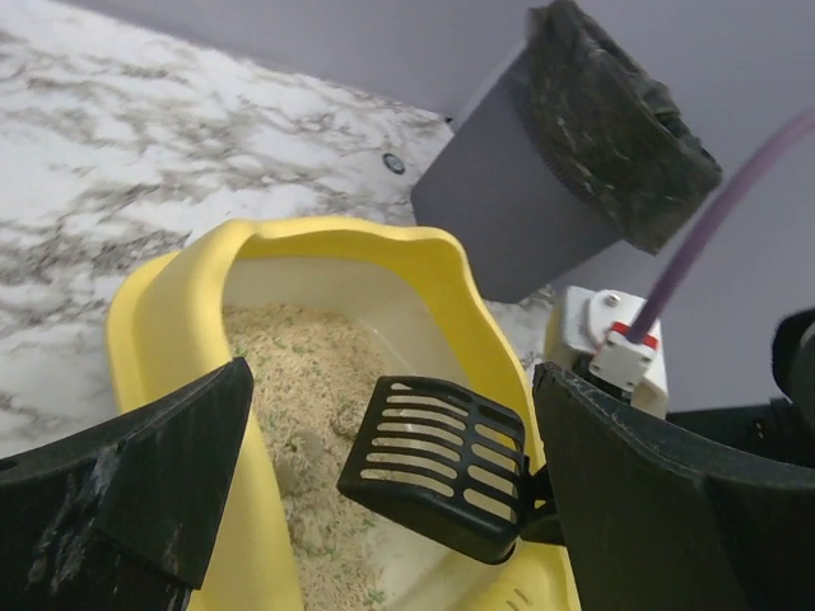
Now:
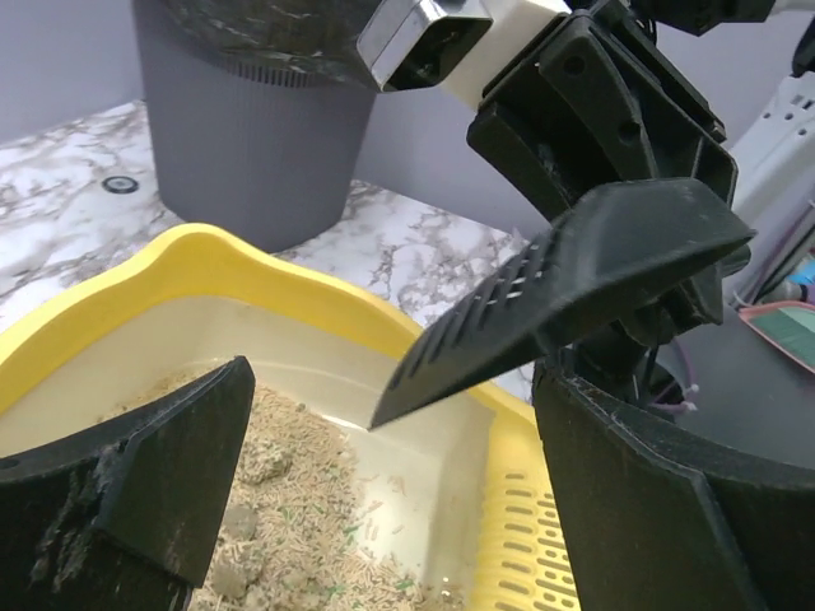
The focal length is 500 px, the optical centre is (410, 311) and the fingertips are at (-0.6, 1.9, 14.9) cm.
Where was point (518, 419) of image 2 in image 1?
[553, 557]
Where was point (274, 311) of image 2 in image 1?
[442, 331]
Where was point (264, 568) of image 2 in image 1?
[304, 492]
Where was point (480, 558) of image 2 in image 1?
out of view
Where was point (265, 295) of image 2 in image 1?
[447, 317]
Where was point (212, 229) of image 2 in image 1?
[460, 250]
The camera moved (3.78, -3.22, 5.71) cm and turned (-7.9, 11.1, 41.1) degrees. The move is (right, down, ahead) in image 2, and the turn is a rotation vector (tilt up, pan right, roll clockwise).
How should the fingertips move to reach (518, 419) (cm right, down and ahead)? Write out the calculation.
Same point in image 1: (553, 557)
Lens distortion: small
Corrected for the turn = (553, 557) rotated by (7.9, -11.1, -41.1) degrees = (547, 365)
Parallax in y = 365 − 419 = -54 px
Pixels from centre = 365 − 311 = 54 px
Depth = (focal length × move down − pixels from centre × move ahead) / parallax = (500 × (-3.22) − 54 × 5.71) / (-54) = (-1610 − 308.34) / (-54) = -1918.34 / (-54) = 35.5 cm
Right of the camera = (x − centre x) × depth / focal length = (518 − 410) × 35.5 / 500 = 7.7 cm
Down from the camera = (y − centre y) × depth / focal length = (419 − 311) × 35.5 / 500 = 7.7 cm
From the fingertips = (right, down, depth) − fingertips = (7.7, 7.7, 35.5) − (-0.6, 1.9, 14.9) = (8.3, 5.8, 20.6) cm
Is that point where the fingertips would close? no
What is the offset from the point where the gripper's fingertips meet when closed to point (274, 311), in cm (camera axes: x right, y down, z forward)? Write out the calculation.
Same point in image 1: (442, 331)
Lens distortion: small
Corrected for the turn = (442, 331) rotated by (7.9, -11.1, -41.1) degrees = (334, 275)
Parallax in x = 334 − 274 = 60 px
Pixels from centre = 334 − 410 = -76 px
Depth = (focal length × move right − pixels from centre × move ahead) / parallax = (500 × 3.78 − (-76) × 5.71) / 60 = (1890 − (-433.96)) / 60 = 2323.96 / 60 = 38.7 cm
Right of the camera = (x − centre x) × depth / focal length = (274 − 410) × 38.7 / 500 = -10.5 cm
Down from the camera = (y − centre y) × depth / focal length = (311 − 311) × 38.7 / 500 = 0.0 cm
From the fingertips = (right, down, depth) − fingertips = (-10.5, 0.0, 38.7) − (-0.6, 1.9, 14.9) = (-9.9, -1.9, 23.8) cm
Is that point where the fingertips would close? no
